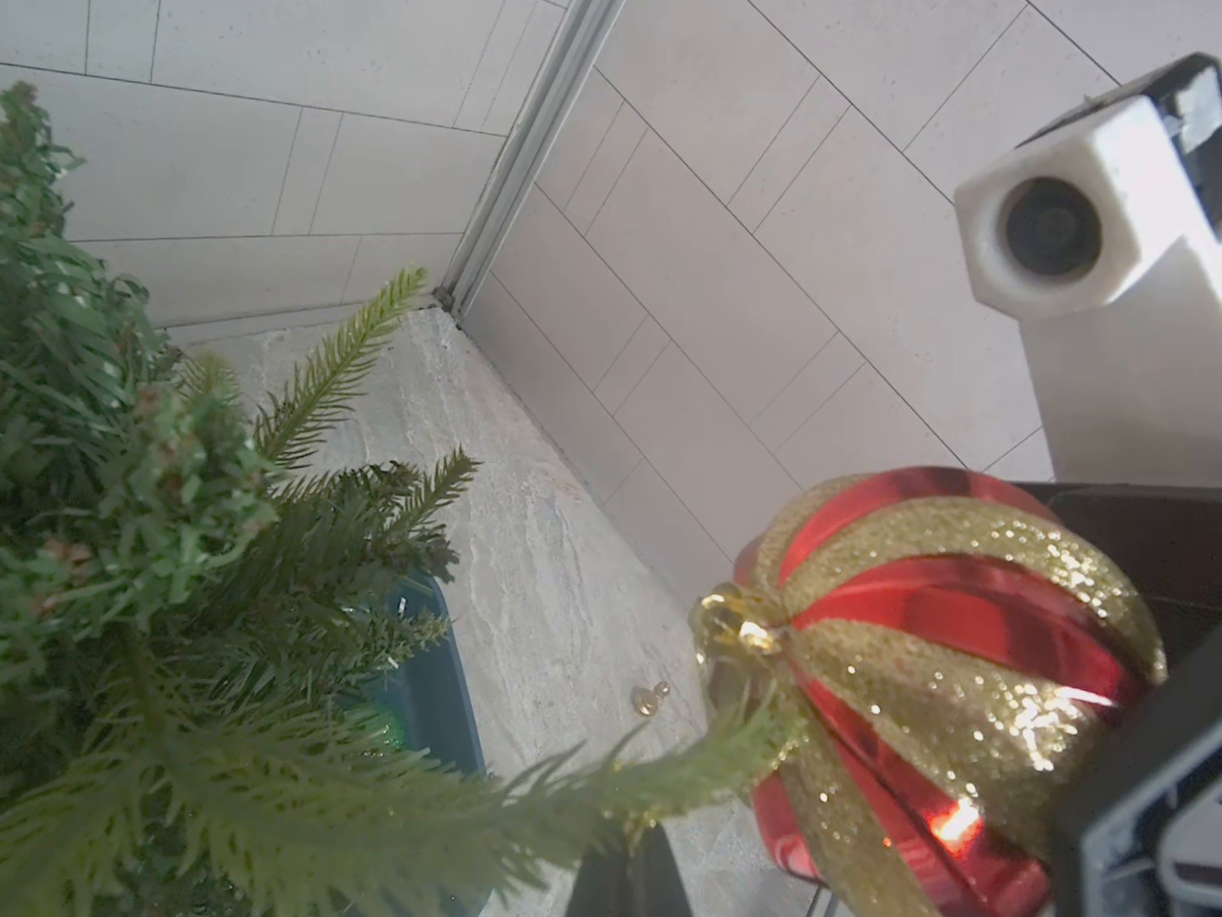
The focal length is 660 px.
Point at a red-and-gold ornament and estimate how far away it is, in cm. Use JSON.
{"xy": [954, 639], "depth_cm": 10.2}
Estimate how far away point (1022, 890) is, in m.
0.096
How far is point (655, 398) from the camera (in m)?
0.746
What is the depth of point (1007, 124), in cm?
50.8
